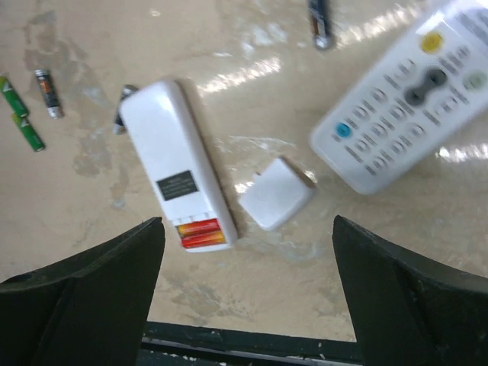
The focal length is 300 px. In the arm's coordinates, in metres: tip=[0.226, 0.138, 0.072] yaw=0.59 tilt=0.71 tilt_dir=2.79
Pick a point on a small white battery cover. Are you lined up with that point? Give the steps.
Small white battery cover: at (278, 194)
Where the gripper would land, going straight down: (288, 188)
Offset right in the image ≈ -0.006 m
Offset up in the image ≈ -0.004 m
Image right, in the arm's axes = (cos(yaw), sin(yaw)) = (cos(0.59), sin(0.59)) = (0.831, 0.556)
Image up, in the arm's axes = (-sin(yaw), cos(yaw)) = (-0.556, 0.831)
Move = offset right × image right + offset up × image up = -0.006 × (0.831, 0.556) + (-0.004) × (-0.556, 0.831) = (-0.003, -0.007) m
New position = tip + move = (0.226, 0.138) + (-0.003, -0.007) = (0.223, 0.131) m
Distance to move = √((-0.003)² + (-0.007)²) = 0.008 m
Lined up (within 0.02 m)? 0.008 < 0.02, so yes
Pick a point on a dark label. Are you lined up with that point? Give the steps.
Dark label: at (180, 184)
Where the gripper would land, going straight down: (288, 188)
Offset right in the image ≈ -0.080 m
Offset up in the image ≈ -0.004 m
Image right, in the arm's axes = (cos(yaw), sin(yaw)) = (cos(0.59), sin(0.59)) = (0.831, 0.556)
Image up, in the arm's axes = (-sin(yaw), cos(yaw)) = (-0.556, 0.831)
Move = offset right × image right + offset up × image up = -0.080 × (0.831, 0.556) + (-0.004) × (-0.556, 0.831) = (-0.064, -0.048) m
New position = tip + move = (0.226, 0.138) + (-0.064, -0.048) = (0.162, 0.090) m
Distance to move = √((-0.064)² + (-0.048)²) = 0.080 m
Lined up (within 0.02 m)? 0.080 ≥ 0.02, so no
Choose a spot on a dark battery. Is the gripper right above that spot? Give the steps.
Dark battery: at (43, 75)
Where the gripper would land, going straight down: (288, 188)
Offset right in the image ≈ -0.231 m
Offset up in the image ≈ 0.075 m
Image right, in the arm's axes = (cos(yaw), sin(yaw)) = (cos(0.59), sin(0.59)) = (0.831, 0.556)
Image up, in the arm's axes = (-sin(yaw), cos(yaw)) = (-0.556, 0.831)
Move = offset right × image right + offset up × image up = -0.231 × (0.831, 0.556) + 0.075 × (-0.556, 0.831) = (-0.234, -0.066) m
New position = tip + move = (0.226, 0.138) + (-0.234, -0.066) = (-0.008, 0.072) m
Distance to move = √((-0.234)² + (-0.066)²) = 0.243 m
Lined up (within 0.02 m)? 0.243 ≥ 0.02, so no
